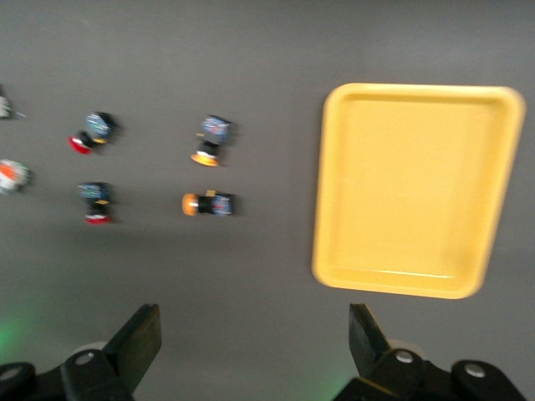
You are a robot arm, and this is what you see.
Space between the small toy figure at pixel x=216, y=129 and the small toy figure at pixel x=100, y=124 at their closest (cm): 14.8
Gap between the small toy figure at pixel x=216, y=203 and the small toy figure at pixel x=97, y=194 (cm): 15.9
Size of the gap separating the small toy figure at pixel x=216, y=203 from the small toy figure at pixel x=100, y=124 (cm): 16.5
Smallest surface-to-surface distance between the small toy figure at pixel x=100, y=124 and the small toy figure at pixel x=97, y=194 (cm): 5.3
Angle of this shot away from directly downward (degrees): 20
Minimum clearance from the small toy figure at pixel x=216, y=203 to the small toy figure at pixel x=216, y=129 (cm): 4.7
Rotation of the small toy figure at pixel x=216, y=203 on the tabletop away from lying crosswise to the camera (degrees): 2
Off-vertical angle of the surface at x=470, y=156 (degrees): 89
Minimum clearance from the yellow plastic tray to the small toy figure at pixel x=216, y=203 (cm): 14.1
